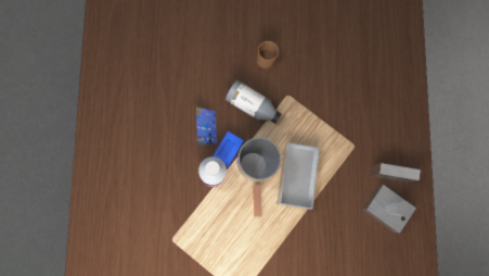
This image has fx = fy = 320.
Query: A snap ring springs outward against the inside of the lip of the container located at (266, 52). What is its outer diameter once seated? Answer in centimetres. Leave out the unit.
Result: 5
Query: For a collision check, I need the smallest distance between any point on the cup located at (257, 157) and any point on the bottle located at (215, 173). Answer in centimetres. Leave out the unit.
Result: 3
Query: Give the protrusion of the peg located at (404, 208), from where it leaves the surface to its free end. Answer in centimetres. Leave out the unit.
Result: 5
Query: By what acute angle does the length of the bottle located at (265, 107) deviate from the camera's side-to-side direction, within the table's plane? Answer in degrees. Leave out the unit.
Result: 32
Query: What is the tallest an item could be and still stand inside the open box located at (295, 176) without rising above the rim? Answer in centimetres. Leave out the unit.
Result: 3
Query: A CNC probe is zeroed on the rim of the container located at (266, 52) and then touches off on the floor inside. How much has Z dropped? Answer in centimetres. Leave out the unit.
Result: 4
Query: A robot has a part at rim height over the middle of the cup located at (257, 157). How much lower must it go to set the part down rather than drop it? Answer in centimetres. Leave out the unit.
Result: 12
